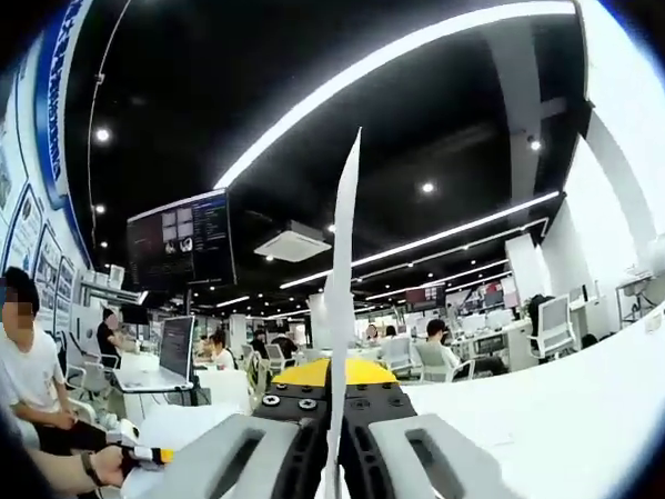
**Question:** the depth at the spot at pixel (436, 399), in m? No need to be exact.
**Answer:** It's about 0.69 m away.

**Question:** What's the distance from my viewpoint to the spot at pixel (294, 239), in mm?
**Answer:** That's 3420 mm.

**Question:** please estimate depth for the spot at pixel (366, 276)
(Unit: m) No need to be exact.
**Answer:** Estimated at 5.65 m.

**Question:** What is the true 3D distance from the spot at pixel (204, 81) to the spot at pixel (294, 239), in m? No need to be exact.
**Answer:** Close to 2.46 m.

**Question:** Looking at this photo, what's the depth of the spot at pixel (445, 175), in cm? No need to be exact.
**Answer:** It's 289 cm away.

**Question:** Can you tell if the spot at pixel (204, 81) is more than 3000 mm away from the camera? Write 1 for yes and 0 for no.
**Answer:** 0

